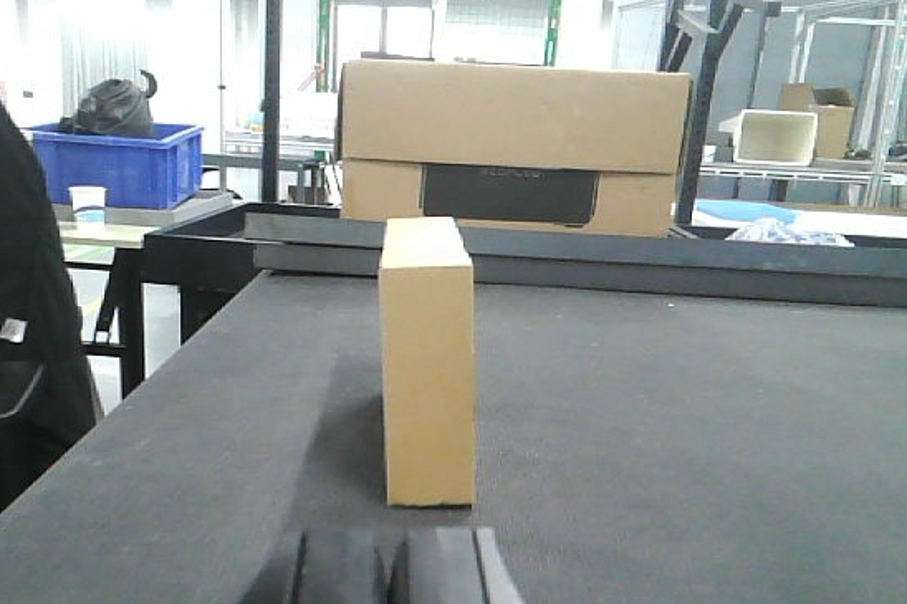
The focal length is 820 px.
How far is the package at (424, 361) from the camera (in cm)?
48.7
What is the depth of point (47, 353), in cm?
116.2
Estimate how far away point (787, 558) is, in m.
0.47
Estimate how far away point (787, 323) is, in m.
1.00
